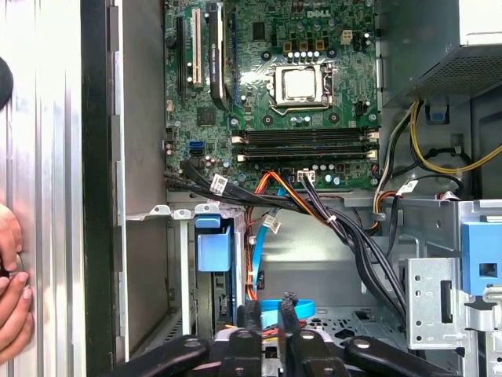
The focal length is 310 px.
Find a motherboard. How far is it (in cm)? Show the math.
Location: (271, 78)
Opposite edges: (165, 95), (376, 95)
Apparent size = 376 - 165 = 211 px
Actual size ≈ 24.3 cm
Distance = focal length · actual size / apparent size = 310 · 24.3 / 211 = 35.7 cm
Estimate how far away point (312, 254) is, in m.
0.37
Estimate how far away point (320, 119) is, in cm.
35.3
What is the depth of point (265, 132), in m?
0.35
